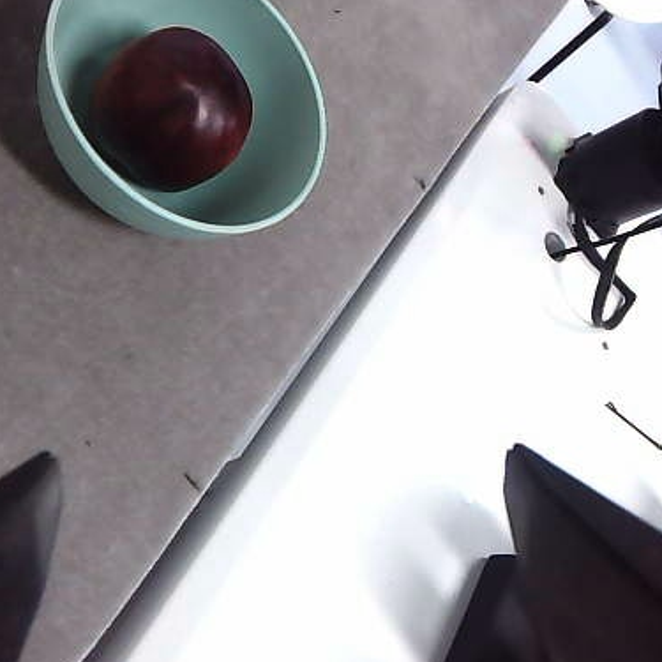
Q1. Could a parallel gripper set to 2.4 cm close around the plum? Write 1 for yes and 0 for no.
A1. 0

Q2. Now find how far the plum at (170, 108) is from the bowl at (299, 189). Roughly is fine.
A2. Around 6 cm.

